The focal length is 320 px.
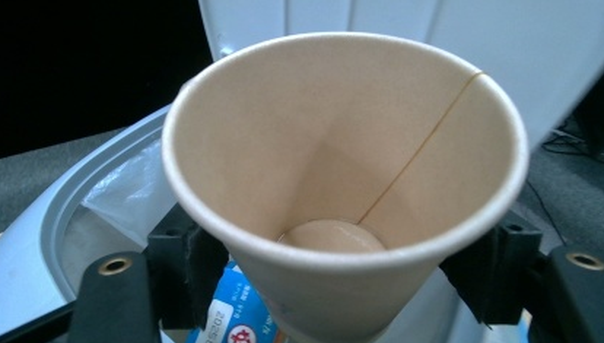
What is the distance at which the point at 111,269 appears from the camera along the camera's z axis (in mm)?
64

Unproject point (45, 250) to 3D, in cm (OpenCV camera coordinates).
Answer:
(-10.1, 3.1, 12.3)

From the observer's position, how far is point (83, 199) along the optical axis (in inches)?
6.02

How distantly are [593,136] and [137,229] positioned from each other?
1792 millimetres

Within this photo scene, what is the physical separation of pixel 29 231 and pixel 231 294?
0.090m

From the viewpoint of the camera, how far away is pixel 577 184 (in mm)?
1352

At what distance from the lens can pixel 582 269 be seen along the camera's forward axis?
0.060m

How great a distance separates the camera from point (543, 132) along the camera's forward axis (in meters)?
0.111

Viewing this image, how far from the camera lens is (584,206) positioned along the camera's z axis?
4.179ft

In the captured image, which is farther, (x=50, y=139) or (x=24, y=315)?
(x=50, y=139)

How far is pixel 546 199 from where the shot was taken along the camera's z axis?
1.297 m

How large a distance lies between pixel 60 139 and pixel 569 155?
2.327 m

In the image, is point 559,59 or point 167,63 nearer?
point 559,59

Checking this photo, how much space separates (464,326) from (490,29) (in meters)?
0.101

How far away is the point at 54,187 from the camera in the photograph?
14.3cm

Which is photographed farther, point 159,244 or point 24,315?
point 24,315

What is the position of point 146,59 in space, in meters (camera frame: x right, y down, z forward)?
(-0.610, -0.442, 1.240)
